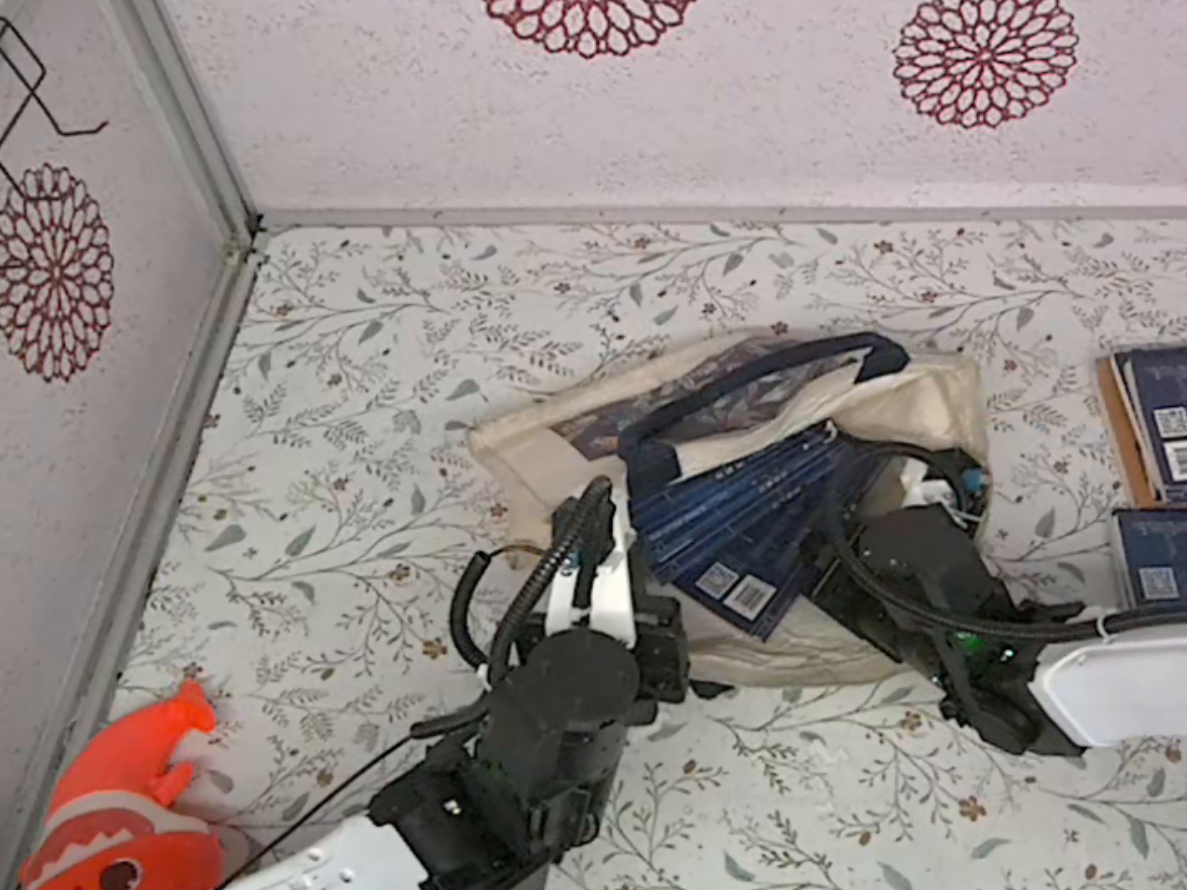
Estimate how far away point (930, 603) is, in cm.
72.6
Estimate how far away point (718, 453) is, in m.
0.82
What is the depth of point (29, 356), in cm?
94.2
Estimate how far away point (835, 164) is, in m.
1.25
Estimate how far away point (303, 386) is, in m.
1.11
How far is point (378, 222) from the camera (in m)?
1.24
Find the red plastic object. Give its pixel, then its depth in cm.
(117, 850), 76.6 cm
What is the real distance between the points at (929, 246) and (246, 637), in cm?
69.4
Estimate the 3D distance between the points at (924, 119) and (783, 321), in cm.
24.3
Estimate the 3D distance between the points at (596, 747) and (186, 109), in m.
0.81
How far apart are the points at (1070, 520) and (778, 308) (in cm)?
33.2
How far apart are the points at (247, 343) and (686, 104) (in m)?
0.46
